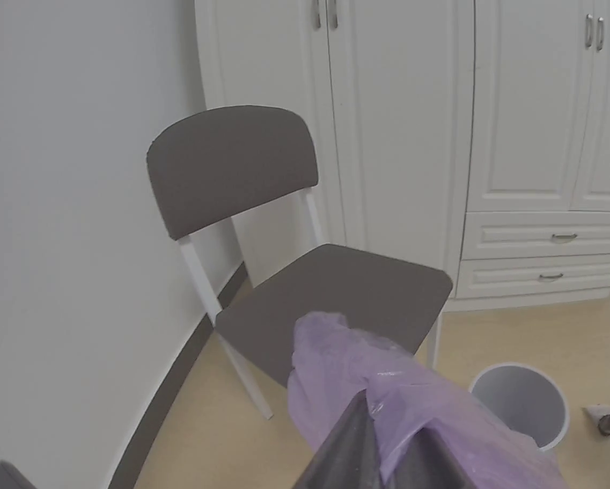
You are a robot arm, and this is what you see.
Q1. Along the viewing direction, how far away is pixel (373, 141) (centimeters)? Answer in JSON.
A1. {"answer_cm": 76.0}

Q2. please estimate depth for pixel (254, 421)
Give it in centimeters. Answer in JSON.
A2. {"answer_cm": 77.4}

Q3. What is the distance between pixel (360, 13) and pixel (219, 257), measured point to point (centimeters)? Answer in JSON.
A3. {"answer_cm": 107.6}

